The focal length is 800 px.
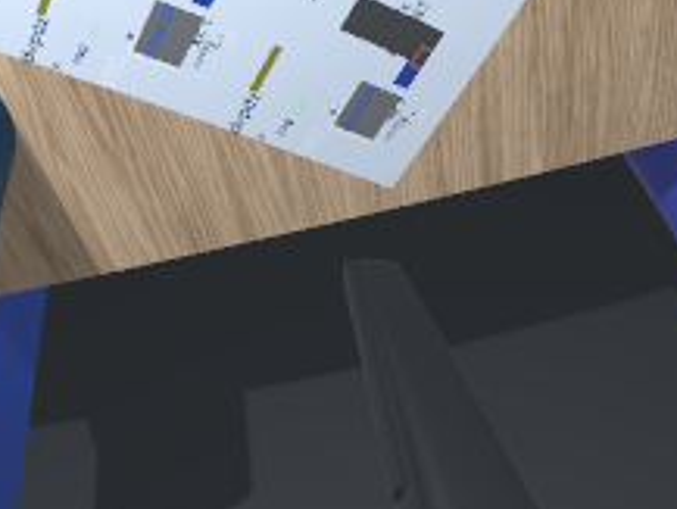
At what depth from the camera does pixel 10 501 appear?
2106mm

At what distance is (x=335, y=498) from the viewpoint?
64.7 cm

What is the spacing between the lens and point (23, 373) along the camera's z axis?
1698 millimetres

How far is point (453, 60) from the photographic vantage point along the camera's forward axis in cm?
35.1

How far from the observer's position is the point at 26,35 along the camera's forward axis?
0.30 meters

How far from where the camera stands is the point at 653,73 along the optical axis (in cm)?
37.4

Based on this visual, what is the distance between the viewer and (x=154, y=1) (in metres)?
0.30

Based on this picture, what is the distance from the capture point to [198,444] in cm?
70.1

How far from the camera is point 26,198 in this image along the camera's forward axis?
364 millimetres
